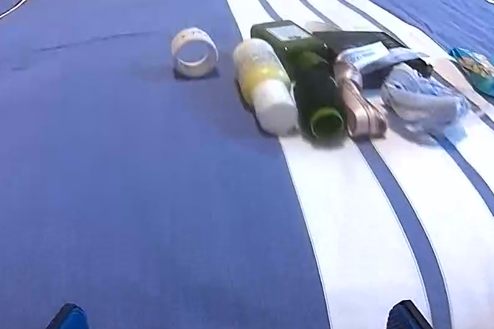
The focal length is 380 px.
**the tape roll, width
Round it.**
Approx. 3 centimetres.

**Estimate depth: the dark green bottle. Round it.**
Approx. 22 centimetres.

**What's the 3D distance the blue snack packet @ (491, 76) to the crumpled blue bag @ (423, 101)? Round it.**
Approx. 11 centimetres.

